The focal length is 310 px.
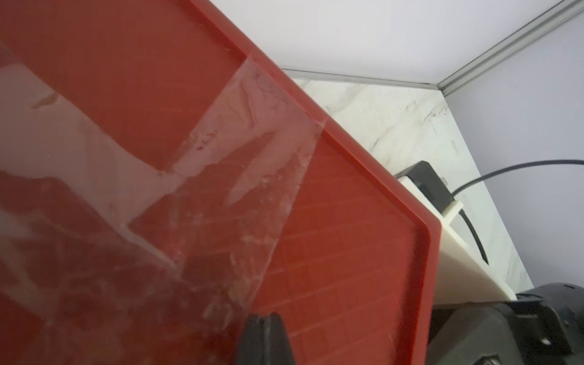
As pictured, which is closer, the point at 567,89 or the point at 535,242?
the point at 567,89

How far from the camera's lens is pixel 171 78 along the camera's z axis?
0.111 meters

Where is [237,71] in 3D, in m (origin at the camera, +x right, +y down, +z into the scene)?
(-0.024, -0.044, 0.126)

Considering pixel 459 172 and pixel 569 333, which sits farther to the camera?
pixel 459 172

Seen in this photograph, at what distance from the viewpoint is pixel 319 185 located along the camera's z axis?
5.21 inches

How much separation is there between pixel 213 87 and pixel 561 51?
2.565 ft

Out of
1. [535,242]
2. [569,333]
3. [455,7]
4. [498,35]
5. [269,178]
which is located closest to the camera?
[269,178]

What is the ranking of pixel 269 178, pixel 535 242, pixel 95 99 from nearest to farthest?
1. pixel 95 99
2. pixel 269 178
3. pixel 535 242

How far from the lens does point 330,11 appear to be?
0.413 m

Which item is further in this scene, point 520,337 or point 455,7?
point 455,7

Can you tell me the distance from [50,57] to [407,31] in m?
0.552

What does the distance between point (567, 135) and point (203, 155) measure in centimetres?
78.3

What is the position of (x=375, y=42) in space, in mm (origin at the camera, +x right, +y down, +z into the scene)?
(140, -225, 524)

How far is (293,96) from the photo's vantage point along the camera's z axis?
13.8 centimetres

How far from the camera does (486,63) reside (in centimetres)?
71.1

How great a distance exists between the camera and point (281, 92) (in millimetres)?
135

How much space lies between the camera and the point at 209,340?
0.332 feet

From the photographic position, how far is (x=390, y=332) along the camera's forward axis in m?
0.126

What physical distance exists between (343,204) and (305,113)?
0.137ft

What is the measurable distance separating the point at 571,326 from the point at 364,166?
0.114 m

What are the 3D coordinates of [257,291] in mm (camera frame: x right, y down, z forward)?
(-11, 32, 100)

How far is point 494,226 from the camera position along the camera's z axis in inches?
26.44

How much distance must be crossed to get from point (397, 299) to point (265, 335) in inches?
2.74
